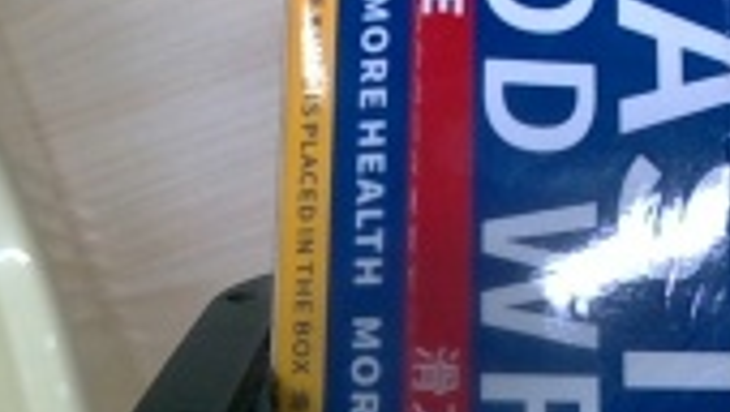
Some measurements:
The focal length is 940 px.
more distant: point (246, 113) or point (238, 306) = point (246, 113)
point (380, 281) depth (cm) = 8
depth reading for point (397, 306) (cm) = 8
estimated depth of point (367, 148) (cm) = 9
